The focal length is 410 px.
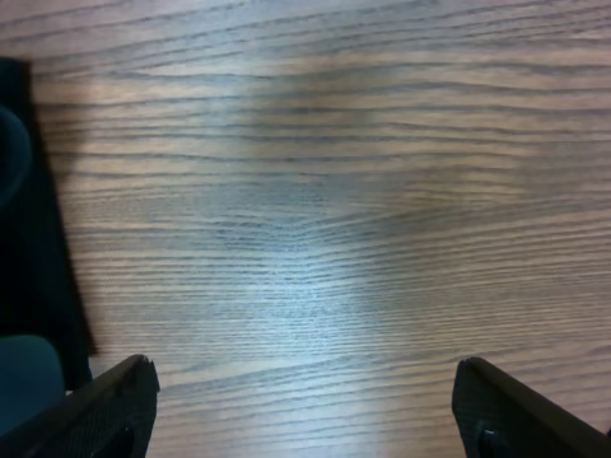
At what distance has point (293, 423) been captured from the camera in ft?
0.876

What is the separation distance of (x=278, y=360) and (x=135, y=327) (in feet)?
0.276

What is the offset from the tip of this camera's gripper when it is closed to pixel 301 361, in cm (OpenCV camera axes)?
(-0.2, 4.4, 15.0)

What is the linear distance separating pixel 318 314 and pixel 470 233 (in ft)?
0.298

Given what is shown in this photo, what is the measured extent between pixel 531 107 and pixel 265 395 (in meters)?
0.214

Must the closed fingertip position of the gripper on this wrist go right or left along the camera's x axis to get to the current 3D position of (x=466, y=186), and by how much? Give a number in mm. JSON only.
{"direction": "right", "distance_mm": 77}

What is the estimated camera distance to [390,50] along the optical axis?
0.561 ft

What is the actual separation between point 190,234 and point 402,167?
0.109m

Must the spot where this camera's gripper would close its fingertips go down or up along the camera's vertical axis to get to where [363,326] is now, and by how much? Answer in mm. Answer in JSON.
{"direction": "down", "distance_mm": 20}

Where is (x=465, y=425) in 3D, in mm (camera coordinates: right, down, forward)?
(35, 43, 90)

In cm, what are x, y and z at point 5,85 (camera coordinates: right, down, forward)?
(-13.0, -6.2, 17.7)

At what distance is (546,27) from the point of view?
167mm

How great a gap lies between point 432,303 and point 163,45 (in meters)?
0.182

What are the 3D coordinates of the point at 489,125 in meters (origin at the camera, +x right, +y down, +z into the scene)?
(0.082, -0.046, 0.184)

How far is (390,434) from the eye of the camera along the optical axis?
10.66 inches

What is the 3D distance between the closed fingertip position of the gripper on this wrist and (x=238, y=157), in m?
0.122

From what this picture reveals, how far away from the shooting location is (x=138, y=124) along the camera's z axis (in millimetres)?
185

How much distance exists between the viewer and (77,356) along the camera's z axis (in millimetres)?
234

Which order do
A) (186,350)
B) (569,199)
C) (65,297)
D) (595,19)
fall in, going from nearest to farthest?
(595,19) < (569,199) < (65,297) < (186,350)

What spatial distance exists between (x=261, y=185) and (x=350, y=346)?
10.9 cm

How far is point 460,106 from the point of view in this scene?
180 mm

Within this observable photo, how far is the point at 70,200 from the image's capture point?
201 millimetres

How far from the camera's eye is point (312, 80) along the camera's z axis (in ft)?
0.579

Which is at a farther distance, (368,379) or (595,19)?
(368,379)

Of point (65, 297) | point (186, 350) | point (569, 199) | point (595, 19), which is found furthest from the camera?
point (186, 350)

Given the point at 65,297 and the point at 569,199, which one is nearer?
the point at 569,199
